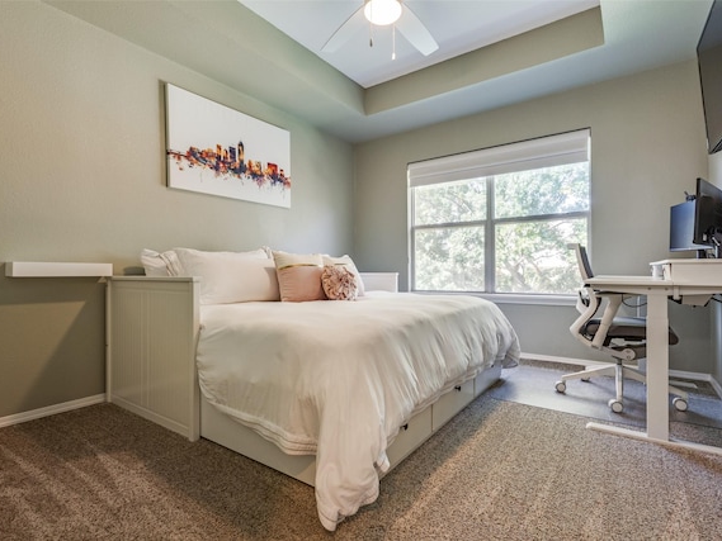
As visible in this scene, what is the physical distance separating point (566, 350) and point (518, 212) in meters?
1.37

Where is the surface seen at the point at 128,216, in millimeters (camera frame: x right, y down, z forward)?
(-1595, -375, 2462)

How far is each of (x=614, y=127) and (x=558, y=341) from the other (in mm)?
1918

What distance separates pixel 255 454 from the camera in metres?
1.53

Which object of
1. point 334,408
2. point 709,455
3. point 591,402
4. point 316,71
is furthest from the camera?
point 316,71

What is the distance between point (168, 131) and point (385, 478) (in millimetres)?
2701

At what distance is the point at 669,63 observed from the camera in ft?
8.89

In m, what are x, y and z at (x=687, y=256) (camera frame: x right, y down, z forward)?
(2.53, -0.11, 2.67)

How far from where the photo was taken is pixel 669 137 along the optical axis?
272 centimetres

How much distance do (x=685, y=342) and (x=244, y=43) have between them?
4.00 m

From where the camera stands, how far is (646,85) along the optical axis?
2.81 meters

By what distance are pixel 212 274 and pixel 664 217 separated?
11.3ft

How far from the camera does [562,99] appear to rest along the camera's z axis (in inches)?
125

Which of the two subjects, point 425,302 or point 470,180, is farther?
point 470,180

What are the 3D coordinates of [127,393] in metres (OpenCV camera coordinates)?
(-1.42, 0.75, 2.18)

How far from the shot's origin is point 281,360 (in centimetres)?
134

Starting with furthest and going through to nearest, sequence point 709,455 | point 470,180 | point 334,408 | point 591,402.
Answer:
point 470,180
point 591,402
point 709,455
point 334,408

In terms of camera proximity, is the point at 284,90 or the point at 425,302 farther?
the point at 284,90

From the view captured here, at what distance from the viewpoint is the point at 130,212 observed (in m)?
2.47

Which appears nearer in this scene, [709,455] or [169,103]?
[709,455]

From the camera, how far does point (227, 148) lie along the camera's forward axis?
9.84ft

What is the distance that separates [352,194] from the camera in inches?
177

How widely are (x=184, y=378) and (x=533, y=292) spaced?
303 cm
